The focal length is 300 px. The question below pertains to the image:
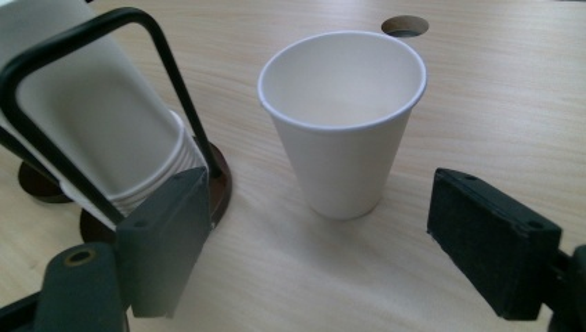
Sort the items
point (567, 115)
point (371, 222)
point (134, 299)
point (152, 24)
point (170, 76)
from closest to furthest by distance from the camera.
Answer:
point (134, 299)
point (152, 24)
point (170, 76)
point (371, 222)
point (567, 115)

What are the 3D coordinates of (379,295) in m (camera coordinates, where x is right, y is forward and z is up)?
(0.046, 0.156, -0.067)

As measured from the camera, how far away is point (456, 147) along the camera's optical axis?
21.0cm

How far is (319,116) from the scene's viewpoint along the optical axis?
0.183 m

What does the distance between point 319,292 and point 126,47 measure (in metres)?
0.395

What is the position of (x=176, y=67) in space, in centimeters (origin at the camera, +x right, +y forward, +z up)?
(-5.9, 15.2, 5.1)

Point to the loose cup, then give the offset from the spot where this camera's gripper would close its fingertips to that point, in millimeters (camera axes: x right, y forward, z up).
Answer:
[342,118], offset (22, 73, 38)

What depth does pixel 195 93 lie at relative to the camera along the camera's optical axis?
0.300 metres

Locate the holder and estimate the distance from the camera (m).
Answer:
[220,174], 0.211 m

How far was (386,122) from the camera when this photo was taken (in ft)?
0.386

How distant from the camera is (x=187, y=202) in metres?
0.078

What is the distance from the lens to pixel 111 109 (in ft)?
0.440

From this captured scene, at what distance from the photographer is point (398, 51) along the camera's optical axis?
0.480 ft

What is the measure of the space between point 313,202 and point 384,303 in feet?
0.220

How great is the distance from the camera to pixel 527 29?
0.286m

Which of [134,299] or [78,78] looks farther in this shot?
[78,78]

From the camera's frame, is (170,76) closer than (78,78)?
No

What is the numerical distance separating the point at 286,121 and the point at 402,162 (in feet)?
0.382
